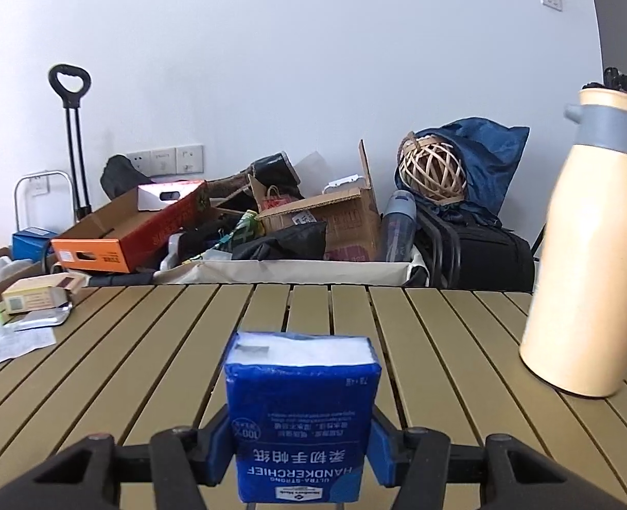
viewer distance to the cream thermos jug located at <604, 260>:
28 cm.
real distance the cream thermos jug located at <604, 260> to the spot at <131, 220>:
98 cm.
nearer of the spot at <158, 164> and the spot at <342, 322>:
The spot at <342, 322>.
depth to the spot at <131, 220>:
92 cm.
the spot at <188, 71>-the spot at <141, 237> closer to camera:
The spot at <141, 237>.
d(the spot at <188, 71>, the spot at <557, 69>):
120 cm.
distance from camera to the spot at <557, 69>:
101 cm.
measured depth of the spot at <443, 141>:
98 cm.
